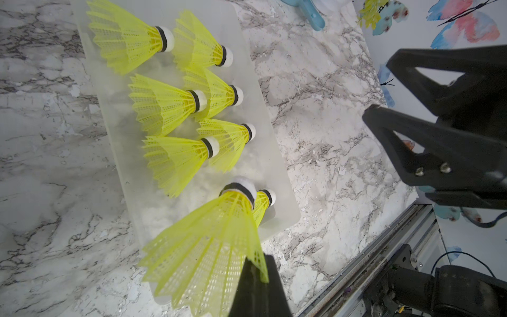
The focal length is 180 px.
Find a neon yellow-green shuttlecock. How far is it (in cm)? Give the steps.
Pixel: (129, 41)
Endpoints: (110, 66), (134, 16)
Span in pixels = √((134 - 110)² + (66 - 16)²) = 55 px
Actual span ≈ 5.0 cm
Distance = focal length · actual span / span in pixels = 180 · 5.0 / 55 = 16.4 cm
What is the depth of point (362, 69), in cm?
49.4
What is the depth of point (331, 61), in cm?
42.8
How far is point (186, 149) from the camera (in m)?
0.17
